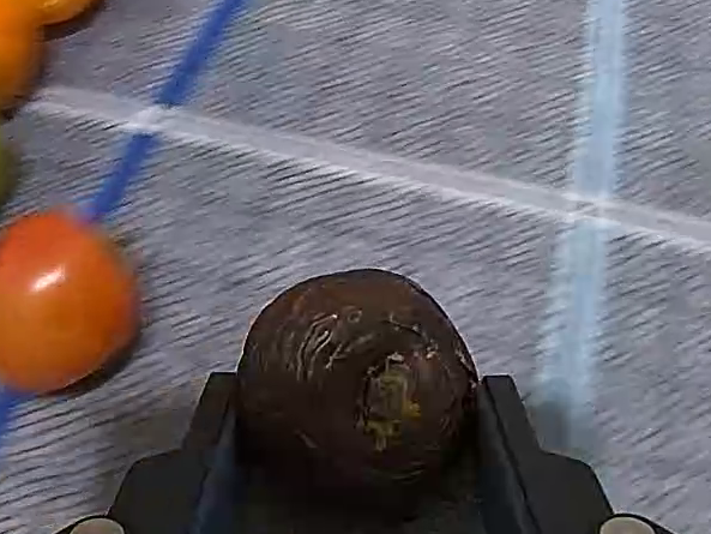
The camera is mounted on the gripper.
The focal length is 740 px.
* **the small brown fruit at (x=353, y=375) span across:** 4 centimetres.
